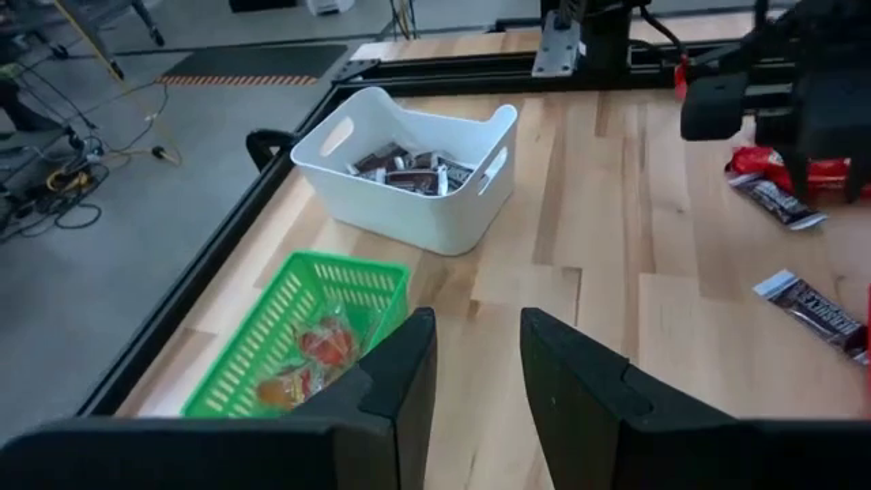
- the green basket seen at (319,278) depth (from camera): 37.7 cm.
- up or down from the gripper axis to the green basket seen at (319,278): Down.
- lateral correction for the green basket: Left 11.4 cm.
